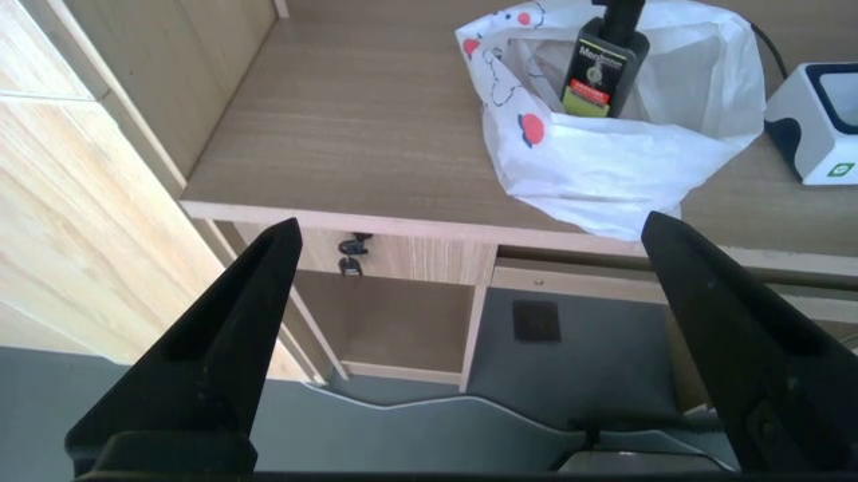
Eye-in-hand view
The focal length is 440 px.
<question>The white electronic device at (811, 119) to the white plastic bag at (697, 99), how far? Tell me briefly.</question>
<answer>4.0 in or so.</answer>
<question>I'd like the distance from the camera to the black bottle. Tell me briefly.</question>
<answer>Estimated at 16.2 in.</answer>
